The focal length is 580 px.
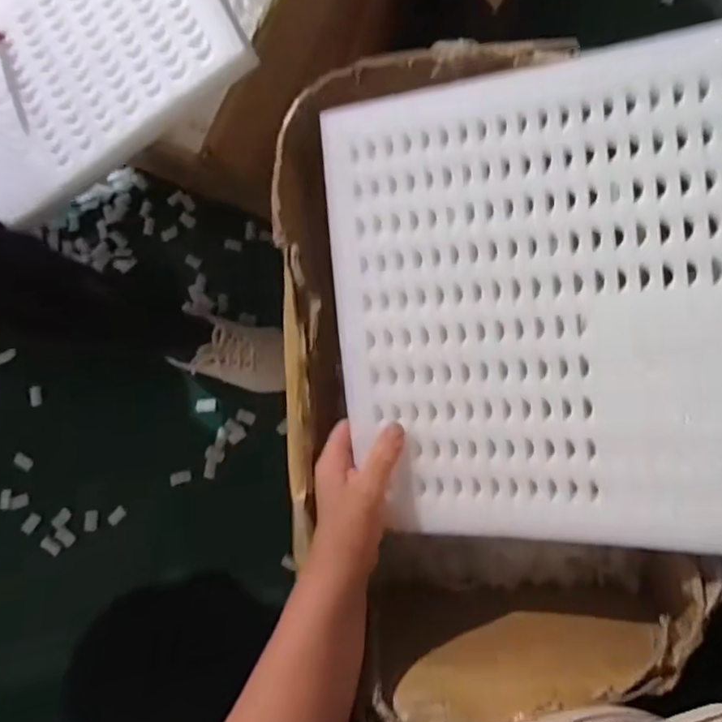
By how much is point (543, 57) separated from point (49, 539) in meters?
0.916

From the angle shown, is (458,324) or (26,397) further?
(26,397)

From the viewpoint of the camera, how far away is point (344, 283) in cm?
47.2

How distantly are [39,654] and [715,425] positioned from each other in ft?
3.082

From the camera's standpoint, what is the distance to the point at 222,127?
62.1 cm

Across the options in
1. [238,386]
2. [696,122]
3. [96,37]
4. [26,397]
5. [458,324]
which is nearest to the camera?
[696,122]

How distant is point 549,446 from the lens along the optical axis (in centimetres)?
42.2

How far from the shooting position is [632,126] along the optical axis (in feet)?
1.212

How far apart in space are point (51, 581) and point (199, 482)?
0.251 meters

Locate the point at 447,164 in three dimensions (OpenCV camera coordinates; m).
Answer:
(0.067, -0.151, 0.428)

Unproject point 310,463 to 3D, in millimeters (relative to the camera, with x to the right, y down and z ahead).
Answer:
(-38, 82, 487)

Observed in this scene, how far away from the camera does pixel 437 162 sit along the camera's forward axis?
1.414 feet

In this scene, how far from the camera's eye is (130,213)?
962 millimetres

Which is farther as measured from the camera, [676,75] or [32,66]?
[32,66]

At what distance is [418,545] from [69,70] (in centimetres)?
59.2

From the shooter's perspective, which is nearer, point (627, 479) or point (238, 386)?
point (627, 479)

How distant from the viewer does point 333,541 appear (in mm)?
452

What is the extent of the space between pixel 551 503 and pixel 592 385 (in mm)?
94

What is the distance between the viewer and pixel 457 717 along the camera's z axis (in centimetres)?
42.8

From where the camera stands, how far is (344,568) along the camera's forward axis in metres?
0.447

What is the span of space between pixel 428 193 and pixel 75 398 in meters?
0.724

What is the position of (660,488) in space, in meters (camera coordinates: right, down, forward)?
(0.208, 0.087, 0.386)

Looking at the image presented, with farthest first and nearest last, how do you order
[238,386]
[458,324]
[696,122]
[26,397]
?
[26,397] > [238,386] > [458,324] > [696,122]
